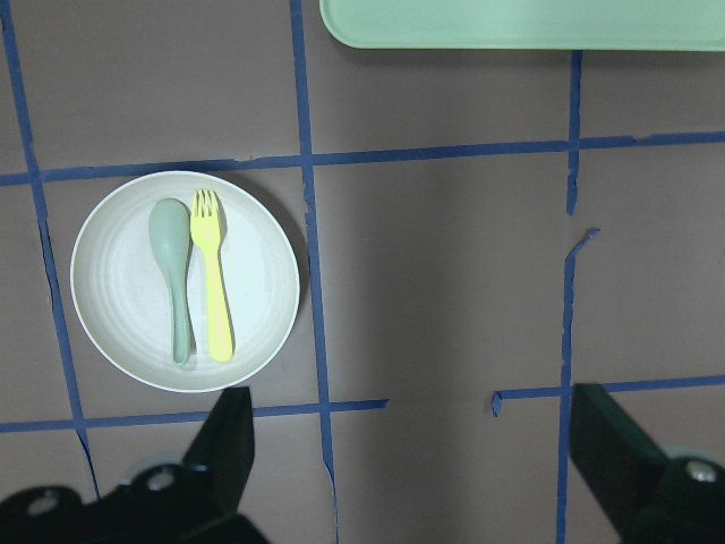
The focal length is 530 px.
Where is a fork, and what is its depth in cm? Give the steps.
Pixel: (205, 214)
Edge pixels: (201, 189), (219, 361)
Size in the image = sqrt((219 - 201)^2 + (361 - 189)^2) = 173 px
Real size ≈ 15.6 cm
Distance from the camera = focal length * real size / size in the image = 530 * 15.6 / 173 = 47.8 cm
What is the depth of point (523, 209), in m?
0.480
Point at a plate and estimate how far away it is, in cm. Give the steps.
Pixel: (121, 303)
Edge pixels: (71, 281), (298, 281)
Size in the image = 298 - 71 = 227 px
Real size ≈ 19.4 cm
Distance from the camera = focal length * real size / size in the image = 530 * 19.4 / 227 = 45.3 cm
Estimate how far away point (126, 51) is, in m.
0.437
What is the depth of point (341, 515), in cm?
54.3
